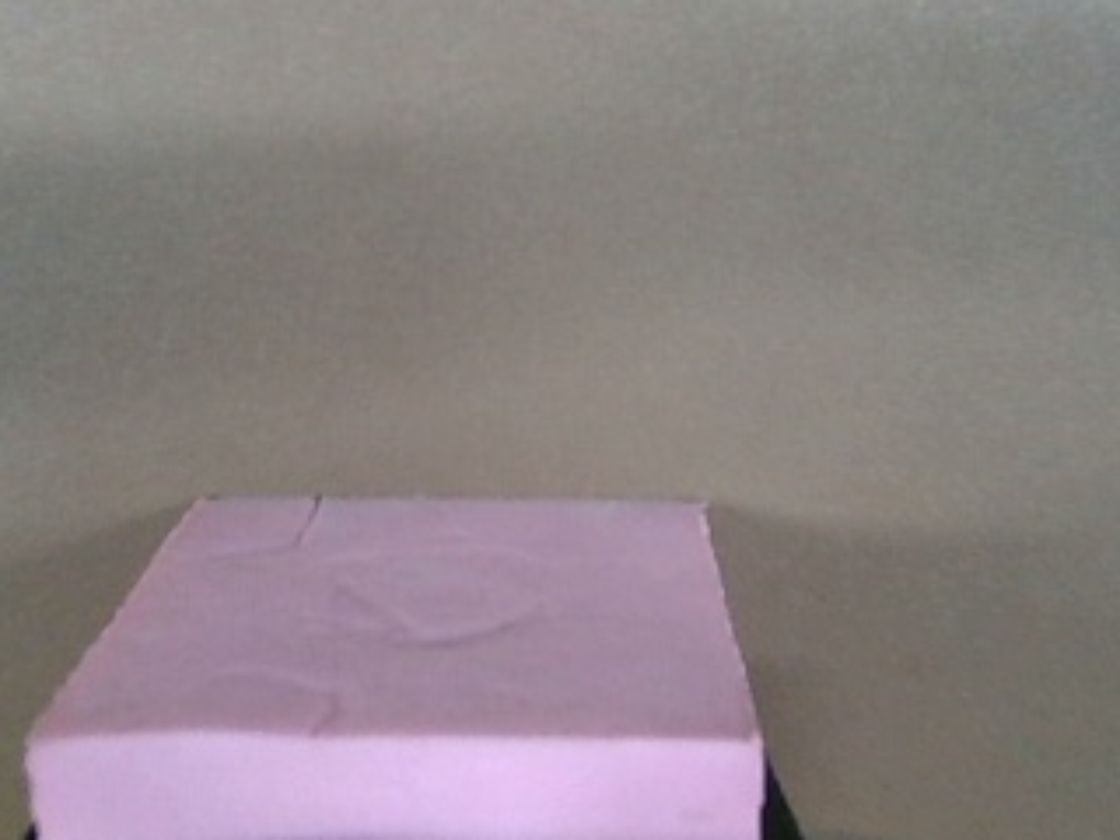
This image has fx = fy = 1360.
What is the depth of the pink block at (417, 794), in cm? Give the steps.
True size: about 5.9 cm
Opposite edges: (33, 794), (761, 794)
Size in the image = 761 - 33 = 728 px
Distance = focal length * true size / size in the image = 1360 * 5.9 / 728 = 11.0 cm
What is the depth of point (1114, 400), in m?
0.165
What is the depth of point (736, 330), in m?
0.163
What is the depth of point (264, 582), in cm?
13.6
